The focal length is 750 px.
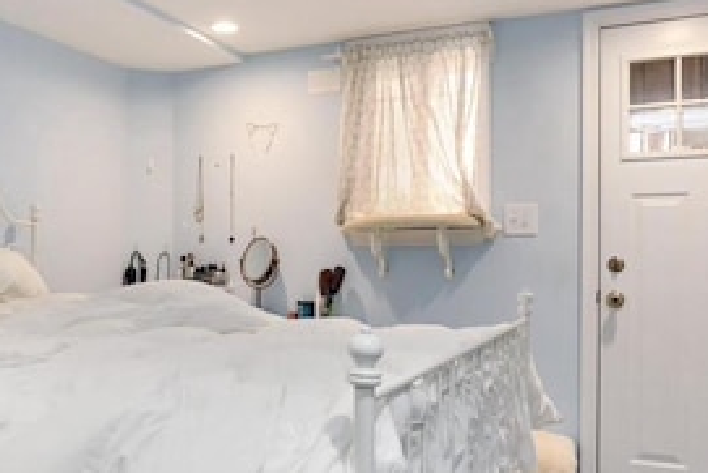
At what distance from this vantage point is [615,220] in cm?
347

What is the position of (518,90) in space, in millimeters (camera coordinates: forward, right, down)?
(3608, 721, -659)

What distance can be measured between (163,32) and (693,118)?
2349 millimetres

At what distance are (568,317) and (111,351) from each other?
7.68ft

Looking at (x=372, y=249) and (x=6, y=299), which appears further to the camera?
(x=372, y=249)

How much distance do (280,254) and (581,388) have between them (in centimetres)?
156

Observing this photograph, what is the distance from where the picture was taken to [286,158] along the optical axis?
3958 mm

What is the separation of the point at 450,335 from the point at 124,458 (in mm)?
1139

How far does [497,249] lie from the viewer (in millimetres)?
3618

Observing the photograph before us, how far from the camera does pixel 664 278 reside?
340 centimetres

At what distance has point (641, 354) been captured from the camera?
3.43 m

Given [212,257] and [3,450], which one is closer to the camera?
[3,450]

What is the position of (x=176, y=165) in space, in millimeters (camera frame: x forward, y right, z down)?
(4184, -1018, -396)

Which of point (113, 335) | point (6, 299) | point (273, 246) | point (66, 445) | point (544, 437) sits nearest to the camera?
point (66, 445)

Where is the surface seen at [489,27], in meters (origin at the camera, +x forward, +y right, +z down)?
(3.59, 0.59, -0.94)

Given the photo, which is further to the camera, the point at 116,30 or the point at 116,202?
the point at 116,202

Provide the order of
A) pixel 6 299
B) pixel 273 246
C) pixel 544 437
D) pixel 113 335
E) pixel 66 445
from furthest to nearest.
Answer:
pixel 273 246 > pixel 544 437 > pixel 6 299 > pixel 113 335 > pixel 66 445

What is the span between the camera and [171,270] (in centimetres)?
415

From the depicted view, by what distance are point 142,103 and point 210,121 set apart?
433 mm

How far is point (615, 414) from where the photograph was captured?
11.3ft

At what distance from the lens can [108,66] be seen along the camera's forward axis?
13.2 ft

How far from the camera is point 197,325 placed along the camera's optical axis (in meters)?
2.36

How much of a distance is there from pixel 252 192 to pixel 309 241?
1.41 ft
